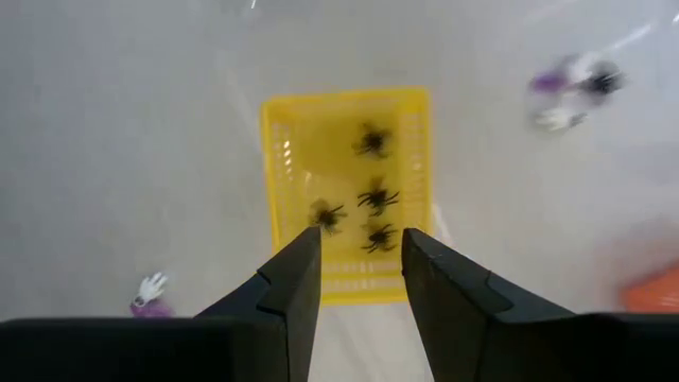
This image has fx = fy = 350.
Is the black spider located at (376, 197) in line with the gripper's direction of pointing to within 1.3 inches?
no
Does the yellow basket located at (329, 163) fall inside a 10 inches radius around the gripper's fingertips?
yes
